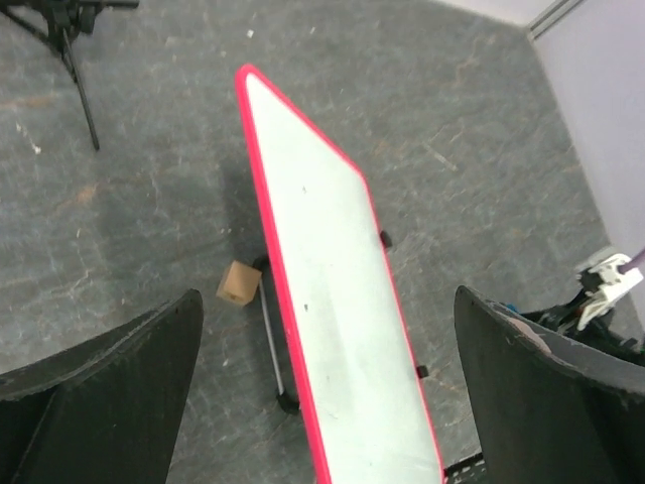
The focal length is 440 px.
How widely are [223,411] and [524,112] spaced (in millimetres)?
717

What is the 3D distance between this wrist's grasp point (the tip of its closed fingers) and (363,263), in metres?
0.252

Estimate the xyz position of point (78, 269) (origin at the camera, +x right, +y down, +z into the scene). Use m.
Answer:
(-0.210, 0.024, 0.376)

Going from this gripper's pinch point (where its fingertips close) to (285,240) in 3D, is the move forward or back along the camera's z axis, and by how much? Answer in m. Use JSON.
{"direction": "forward", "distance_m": 0.105}

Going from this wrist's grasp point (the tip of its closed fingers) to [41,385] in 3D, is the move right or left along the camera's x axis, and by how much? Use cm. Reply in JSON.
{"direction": "left", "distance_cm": 4.9}

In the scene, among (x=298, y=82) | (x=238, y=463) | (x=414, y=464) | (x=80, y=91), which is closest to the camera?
(x=414, y=464)

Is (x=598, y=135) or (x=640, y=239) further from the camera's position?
(x=598, y=135)

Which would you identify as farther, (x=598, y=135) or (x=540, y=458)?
(x=598, y=135)

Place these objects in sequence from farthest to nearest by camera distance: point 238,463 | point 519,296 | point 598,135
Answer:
point 598,135 → point 519,296 → point 238,463

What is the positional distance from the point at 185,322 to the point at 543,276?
0.651 metres

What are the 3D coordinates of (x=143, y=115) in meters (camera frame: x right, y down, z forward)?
(-0.183, -0.129, 0.448)

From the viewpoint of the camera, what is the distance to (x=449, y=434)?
49.3cm

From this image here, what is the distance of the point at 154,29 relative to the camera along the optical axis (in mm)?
486

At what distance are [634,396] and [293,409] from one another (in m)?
0.389

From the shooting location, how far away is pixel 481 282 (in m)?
0.593

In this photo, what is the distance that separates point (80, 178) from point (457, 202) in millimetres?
470

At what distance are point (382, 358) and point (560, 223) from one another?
1.700 feet

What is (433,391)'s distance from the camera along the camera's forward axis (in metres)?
0.502

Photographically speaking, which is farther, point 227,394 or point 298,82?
point 298,82

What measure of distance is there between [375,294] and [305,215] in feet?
0.460

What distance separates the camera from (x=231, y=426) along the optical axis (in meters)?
0.392

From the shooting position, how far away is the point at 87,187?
0.402 meters

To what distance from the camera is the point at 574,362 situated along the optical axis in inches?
3.30

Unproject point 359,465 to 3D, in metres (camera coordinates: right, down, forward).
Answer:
(0.022, 0.132, 0.256)

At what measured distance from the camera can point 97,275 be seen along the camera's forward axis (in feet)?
1.251

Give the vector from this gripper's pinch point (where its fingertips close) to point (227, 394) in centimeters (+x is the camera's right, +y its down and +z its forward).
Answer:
(-8.8, 12.0, 25.0)

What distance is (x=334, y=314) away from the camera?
29.2 cm
